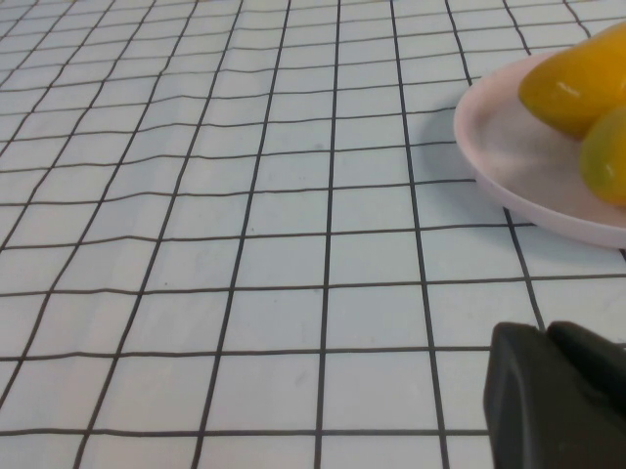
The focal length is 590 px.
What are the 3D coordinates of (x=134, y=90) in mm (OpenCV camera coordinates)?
(-144, -126, 489)

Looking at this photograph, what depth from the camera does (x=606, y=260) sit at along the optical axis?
29.1 centimetres

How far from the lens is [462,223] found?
12.73 inches

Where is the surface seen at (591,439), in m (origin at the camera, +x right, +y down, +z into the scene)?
(0.033, 0.023, 0.070)

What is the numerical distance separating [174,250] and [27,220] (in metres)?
0.109

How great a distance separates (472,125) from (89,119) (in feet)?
0.947

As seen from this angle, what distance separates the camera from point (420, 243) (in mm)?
315

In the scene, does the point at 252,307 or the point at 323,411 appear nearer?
the point at 323,411

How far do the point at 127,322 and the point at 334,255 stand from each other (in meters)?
0.112

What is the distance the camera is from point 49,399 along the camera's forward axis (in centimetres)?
27.1

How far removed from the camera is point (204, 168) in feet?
1.292

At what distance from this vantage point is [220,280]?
31.4 cm

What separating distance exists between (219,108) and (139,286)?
7.25 inches

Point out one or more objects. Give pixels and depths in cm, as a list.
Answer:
- pink plate [518,176]: 34.2 cm

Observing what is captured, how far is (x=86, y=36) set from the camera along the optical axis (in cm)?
58.8

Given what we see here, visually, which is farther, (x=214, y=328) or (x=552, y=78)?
(x=552, y=78)

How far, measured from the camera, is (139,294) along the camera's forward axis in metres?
0.313

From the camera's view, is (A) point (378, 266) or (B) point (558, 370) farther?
(A) point (378, 266)
